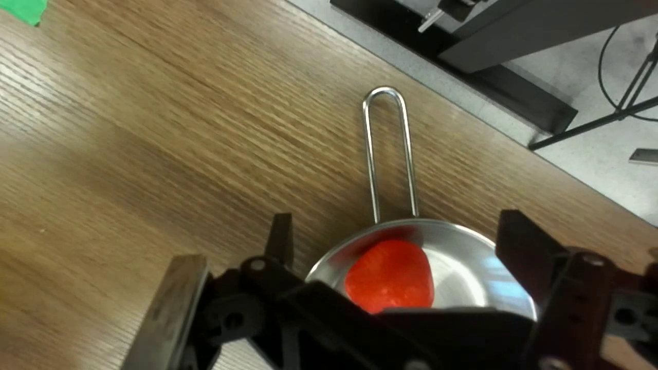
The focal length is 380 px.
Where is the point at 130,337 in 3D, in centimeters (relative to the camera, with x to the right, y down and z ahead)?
(-12.3, 9.5, 23.4)

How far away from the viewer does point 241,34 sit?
0.203m

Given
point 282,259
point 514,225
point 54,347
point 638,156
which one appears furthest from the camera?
point 638,156

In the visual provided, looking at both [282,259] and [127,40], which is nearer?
[282,259]

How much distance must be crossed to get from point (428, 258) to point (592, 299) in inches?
5.10

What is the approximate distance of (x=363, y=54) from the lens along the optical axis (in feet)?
0.674

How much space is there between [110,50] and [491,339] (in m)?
0.223

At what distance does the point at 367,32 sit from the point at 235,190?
749mm

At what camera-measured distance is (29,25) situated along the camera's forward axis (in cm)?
20.3

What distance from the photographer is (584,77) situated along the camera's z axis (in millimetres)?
878

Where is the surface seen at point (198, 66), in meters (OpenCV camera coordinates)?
(-0.071, -0.065, 0.206)

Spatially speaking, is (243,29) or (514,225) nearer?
(514,225)

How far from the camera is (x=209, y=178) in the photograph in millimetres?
217

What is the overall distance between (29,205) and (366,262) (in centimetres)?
19.9

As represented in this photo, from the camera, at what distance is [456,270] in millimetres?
221

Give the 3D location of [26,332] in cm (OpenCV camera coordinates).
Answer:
(-18.8, 9.2, 23.5)

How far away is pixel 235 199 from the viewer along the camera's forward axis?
0.220 m

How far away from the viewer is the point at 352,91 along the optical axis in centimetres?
20.9

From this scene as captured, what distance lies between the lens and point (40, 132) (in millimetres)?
214

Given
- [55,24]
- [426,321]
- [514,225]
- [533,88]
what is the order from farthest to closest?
[533,88]
[55,24]
[514,225]
[426,321]

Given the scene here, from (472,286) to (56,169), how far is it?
250mm

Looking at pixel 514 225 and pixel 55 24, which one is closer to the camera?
pixel 514 225

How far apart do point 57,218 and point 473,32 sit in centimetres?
64.6
